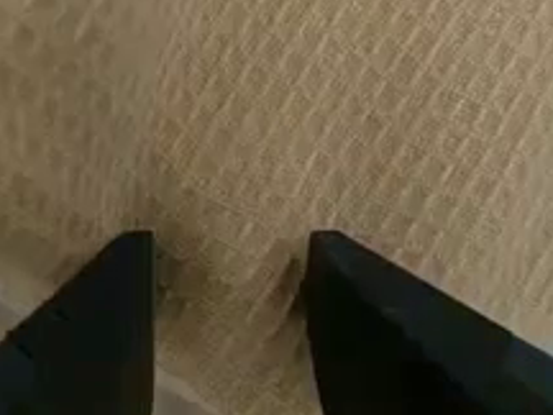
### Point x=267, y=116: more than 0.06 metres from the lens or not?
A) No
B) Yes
B

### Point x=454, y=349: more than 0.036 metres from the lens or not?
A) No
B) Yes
B

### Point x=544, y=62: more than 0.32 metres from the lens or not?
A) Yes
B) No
B

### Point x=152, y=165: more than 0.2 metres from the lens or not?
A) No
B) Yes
A

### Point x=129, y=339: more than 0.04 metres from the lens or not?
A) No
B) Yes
B

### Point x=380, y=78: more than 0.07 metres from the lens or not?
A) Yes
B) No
A

